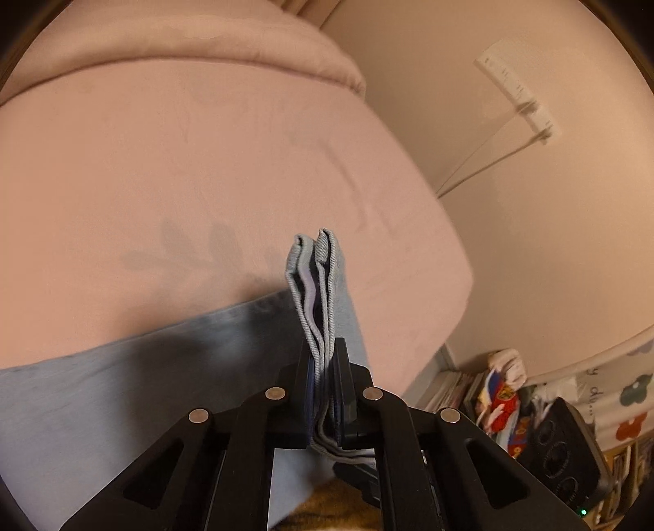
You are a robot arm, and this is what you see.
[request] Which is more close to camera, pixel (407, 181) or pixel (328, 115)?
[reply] Pixel (328, 115)
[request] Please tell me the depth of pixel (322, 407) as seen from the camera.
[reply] 9.5 cm
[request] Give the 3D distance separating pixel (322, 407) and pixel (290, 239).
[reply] 19.3 cm
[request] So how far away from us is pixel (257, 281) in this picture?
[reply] 22.2 cm
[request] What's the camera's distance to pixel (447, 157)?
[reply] 68.7 cm
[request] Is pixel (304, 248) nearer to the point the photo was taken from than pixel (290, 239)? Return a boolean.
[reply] True
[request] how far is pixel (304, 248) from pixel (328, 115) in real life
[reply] 43.0 cm
